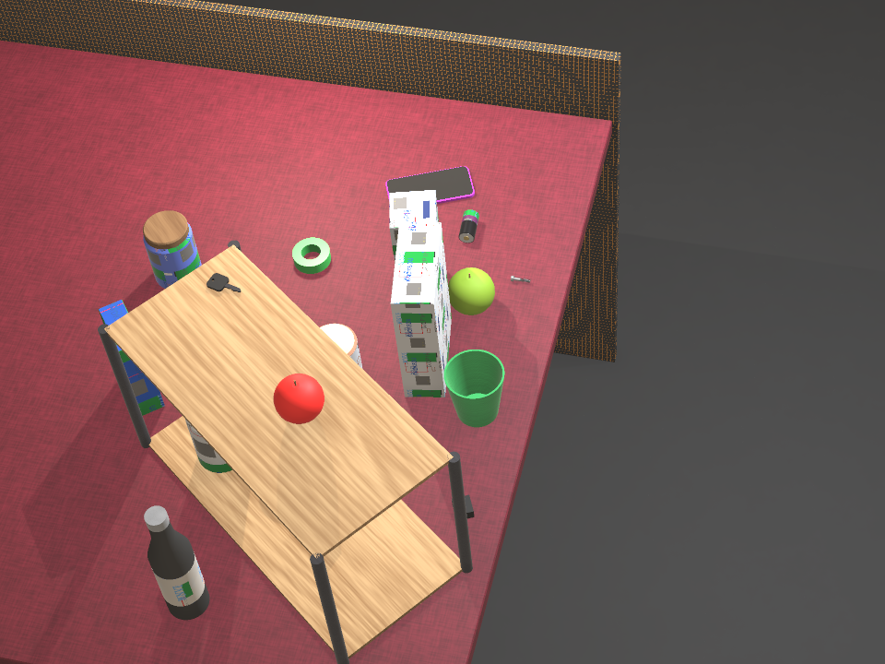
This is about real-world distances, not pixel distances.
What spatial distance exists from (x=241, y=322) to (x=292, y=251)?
0.439 m

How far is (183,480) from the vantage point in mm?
2550

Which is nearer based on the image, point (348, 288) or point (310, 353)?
point (310, 353)

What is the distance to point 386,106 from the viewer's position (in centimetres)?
299.9

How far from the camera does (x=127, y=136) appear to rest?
3.000m

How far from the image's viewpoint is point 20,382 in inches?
105.93

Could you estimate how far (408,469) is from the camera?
220.2 centimetres

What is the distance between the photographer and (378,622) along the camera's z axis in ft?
7.826

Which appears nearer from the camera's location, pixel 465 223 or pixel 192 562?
pixel 192 562

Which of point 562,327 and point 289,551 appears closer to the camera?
point 289,551

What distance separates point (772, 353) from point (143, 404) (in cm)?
140.8

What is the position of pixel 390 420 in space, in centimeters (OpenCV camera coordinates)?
(-6.8, 11.5, 225.1)

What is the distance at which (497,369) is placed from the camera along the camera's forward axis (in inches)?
100.31

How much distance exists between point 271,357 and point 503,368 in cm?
37.7

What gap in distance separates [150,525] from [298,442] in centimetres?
22.0

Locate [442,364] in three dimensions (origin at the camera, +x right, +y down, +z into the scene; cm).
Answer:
(-0.1, 4.9, 256.1)

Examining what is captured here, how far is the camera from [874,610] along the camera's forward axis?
3.113 m

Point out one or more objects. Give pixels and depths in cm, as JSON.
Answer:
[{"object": "jar", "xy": [170, 247], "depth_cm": 269.5}, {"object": "cup", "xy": [475, 385], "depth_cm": 260.0}]
